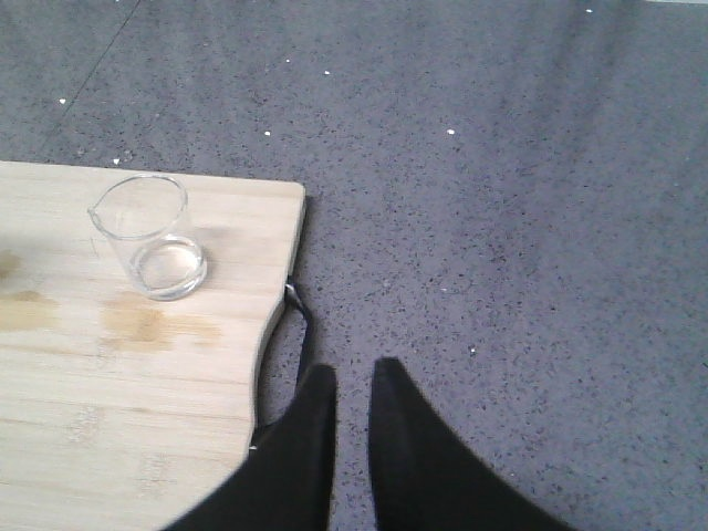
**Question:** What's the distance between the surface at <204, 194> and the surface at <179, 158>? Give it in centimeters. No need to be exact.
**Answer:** About 7 cm apart.

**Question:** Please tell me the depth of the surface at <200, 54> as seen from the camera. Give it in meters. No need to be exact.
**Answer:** Its depth is about 0.53 m.

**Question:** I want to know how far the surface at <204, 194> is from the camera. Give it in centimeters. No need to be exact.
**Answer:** Its depth is about 38 cm.

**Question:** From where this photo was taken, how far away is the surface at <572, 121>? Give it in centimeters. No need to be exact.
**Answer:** Estimated at 47 cm.

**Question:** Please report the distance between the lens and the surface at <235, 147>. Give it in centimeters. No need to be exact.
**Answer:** It's roughly 44 cm from the lens.

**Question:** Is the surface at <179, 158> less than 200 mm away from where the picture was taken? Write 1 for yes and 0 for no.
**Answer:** 0

